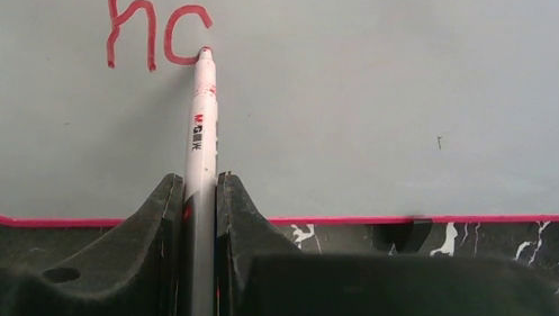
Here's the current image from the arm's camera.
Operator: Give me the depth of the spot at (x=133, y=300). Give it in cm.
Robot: 6.5 cm
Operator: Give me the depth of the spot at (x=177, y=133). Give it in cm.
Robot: 22.0 cm
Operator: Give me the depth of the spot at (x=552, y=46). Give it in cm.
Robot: 22.5 cm
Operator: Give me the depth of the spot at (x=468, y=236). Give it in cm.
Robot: 35.3 cm
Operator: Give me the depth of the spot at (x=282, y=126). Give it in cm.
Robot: 23.0 cm
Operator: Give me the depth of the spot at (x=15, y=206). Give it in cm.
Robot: 23.5 cm
